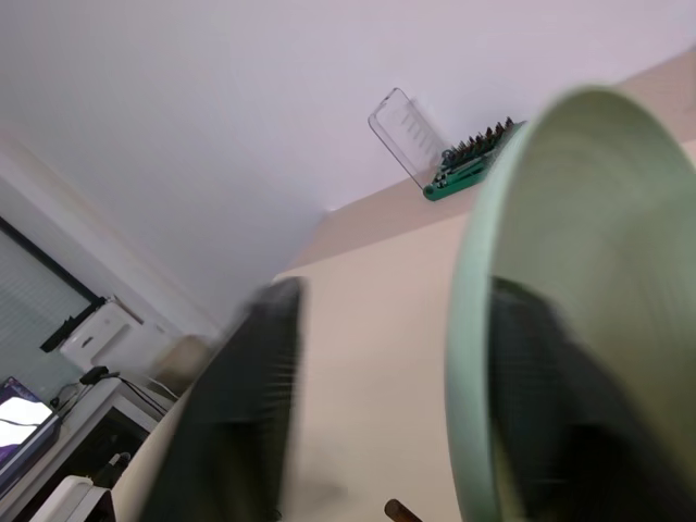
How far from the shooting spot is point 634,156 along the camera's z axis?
0.520ft

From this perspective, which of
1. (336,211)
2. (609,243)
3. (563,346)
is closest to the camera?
(563,346)

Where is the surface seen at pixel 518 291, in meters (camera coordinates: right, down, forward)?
(0.031, 0.005, 0.077)

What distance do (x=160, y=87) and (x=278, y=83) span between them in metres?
0.291

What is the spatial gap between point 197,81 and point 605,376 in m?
0.935

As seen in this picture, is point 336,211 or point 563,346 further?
point 336,211

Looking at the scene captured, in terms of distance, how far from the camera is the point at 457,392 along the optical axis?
0.076 metres

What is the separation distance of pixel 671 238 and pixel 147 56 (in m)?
0.957

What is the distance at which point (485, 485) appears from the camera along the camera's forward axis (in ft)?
0.235

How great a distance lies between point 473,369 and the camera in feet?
0.243

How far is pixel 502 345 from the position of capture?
7.1cm

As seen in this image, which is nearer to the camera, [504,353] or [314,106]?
[504,353]

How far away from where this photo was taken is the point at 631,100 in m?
0.145

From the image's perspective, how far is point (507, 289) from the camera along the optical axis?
77 mm

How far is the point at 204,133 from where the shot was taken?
37.10 inches

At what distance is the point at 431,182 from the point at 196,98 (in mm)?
522

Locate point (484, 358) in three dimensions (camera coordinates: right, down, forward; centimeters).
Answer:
(2.4, 1.7, 7.3)

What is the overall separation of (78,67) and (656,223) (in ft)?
3.744

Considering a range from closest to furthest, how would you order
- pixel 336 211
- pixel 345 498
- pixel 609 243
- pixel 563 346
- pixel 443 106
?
pixel 563 346 → pixel 609 243 → pixel 345 498 → pixel 443 106 → pixel 336 211

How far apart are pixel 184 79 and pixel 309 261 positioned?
0.447 m

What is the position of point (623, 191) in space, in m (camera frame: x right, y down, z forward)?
(0.106, -0.026, 0.162)

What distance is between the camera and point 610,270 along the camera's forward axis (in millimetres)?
167

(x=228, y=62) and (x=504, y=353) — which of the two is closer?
(x=504, y=353)
